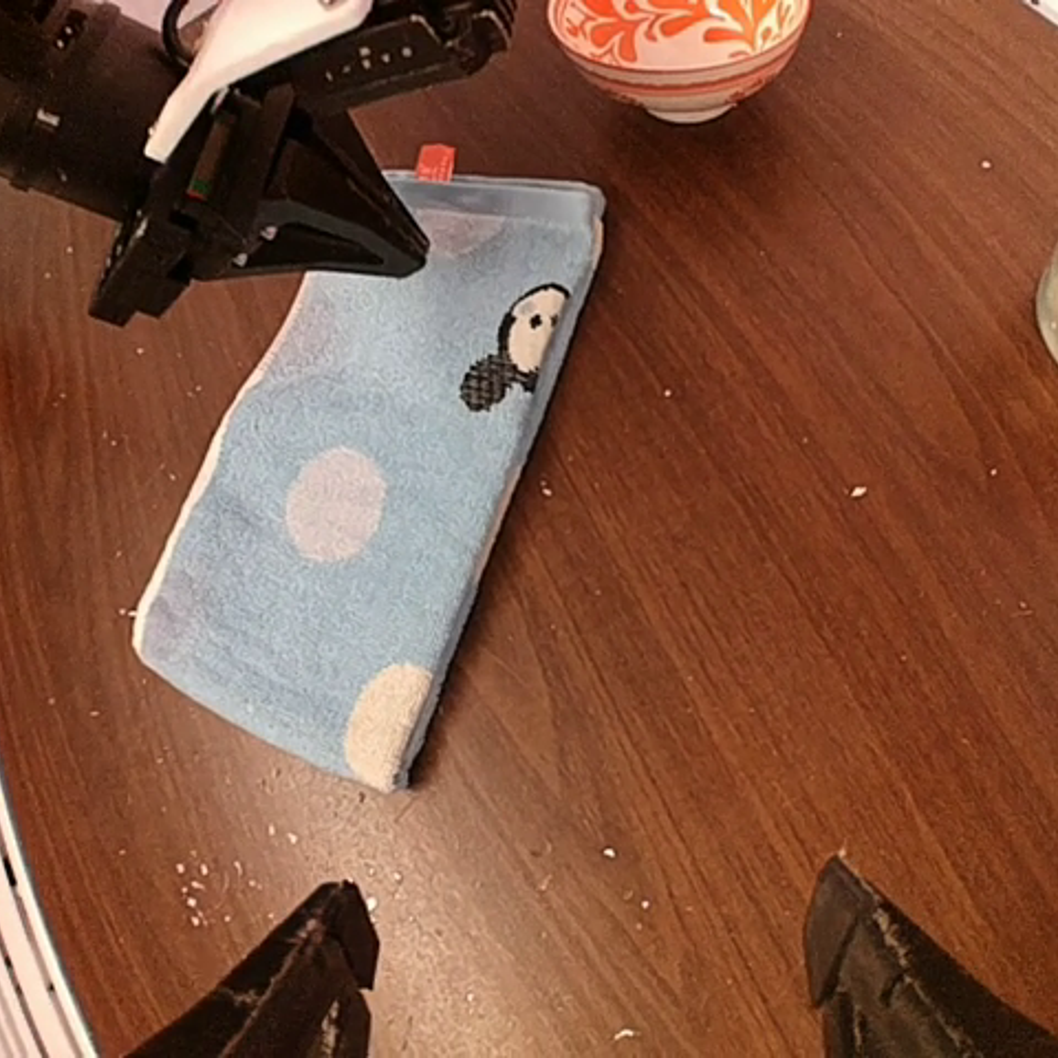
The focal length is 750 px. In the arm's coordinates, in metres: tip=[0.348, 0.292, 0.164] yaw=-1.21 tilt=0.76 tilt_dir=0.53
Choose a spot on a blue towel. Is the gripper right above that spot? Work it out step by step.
Blue towel: pixel (307, 600)
Spot straight below the gripper: (665, 837)
Error right in the image ≈ -0.131 m
Error up in the image ≈ 0.086 m
Image right, in the arm's axes = (cos(yaw), sin(yaw)) = (cos(-1.21), sin(-1.21)) = (0.353, -0.936)
Image up, in the arm's axes = (-sin(yaw), cos(yaw)) = (0.936, 0.353)
Move = error right * image right + error up * image up = -0.131 * (0.353, -0.936) + 0.086 * (0.936, 0.353) = (0.034, 0.153) m
Goal = tip + move = (0.348, 0.292) + (0.034, 0.153) = (0.382, 0.445) m
Distance to move = sqrt(0.034^2 + 0.153^2) = 0.157 m
Lined up (within 0.02 m)? 0.157 >= 0.02, so no
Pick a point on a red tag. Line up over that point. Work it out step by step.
Red tag: pixel (439, 159)
Spot straight below the gripper: (665, 837)
Error right in the image ≈ -0.084 m
Error up in the image ≈ 0.286 m
Image right, in the arm's axes = (cos(yaw), sin(yaw)) = (cos(-1.21), sin(-1.21)) = (0.353, -0.936)
Image up, in the arm's axes = (-sin(yaw), cos(yaw)) = (0.936, 0.353)
Move = error right * image right + error up * image up = -0.084 * (0.353, -0.936) + 0.286 * (0.936, 0.353) = (0.238, 0.180) m
Goal = tip + move = (0.348, 0.292) + (0.238, 0.180) = (0.586, 0.472) m
Distance to move = sqrt(0.238^2 + 0.180^2) = 0.298 m
Already lined up (within 0.02 m)? 0.298 >= 0.02, so no
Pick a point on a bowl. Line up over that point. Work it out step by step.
Bowl: pixel (635, 49)
Spot straight below the gripper: (665, 837)
Error right in the image ≈ 0.011 m (as if seen from straight overhead; perspective puts the point's pixel left of the landing spot)
Error up in the image ≈ 0.342 m
Image right, in the arm's axes = (cos(yaw), sin(yaw)) = (cos(-1.21), sin(-1.21)) = (0.353, -0.936)
Image up, in the arm's axes = (-sin(yaw), cos(yaw)) = (0.936, 0.353)
Move = error right * image right + error up * image up = 0.011 * (0.353, -0.936) + 0.342 * (0.936, 0.353) = (0.324, 0.110) m
Goal = tip + move = (0.348, 0.292) + (0.324, 0.110) = (0.672, 0.402) m
Distance to move = sqrt(0.324^2 + 0.110^2) = 0.342 m
Already lined up (within 0.02 m)? 0.342 >= 0.02, so no
